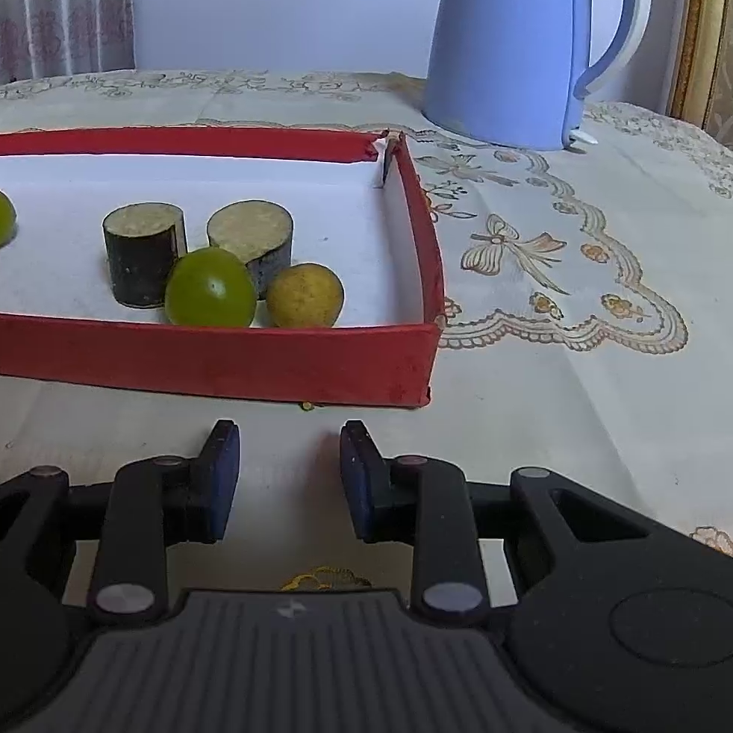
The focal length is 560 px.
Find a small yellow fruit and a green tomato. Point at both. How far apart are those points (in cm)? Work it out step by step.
Small yellow fruit: at (304, 297), depth ≈ 20.1 cm
Green tomato: at (210, 287), depth ≈ 19.4 cm
Offset in the image plane ≈ 3.3 cm
Depth offset = 20.1 − 19.4 = 0.7 cm
Straight-line distance = √(offset in the image plane² + depth offset²) = √(3.3² + 0.7²) = 3.4 cm
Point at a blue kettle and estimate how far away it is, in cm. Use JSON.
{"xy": [512, 75], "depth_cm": 41.9}
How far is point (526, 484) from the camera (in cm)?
8.5
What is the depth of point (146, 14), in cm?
123.6
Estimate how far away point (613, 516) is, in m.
0.070
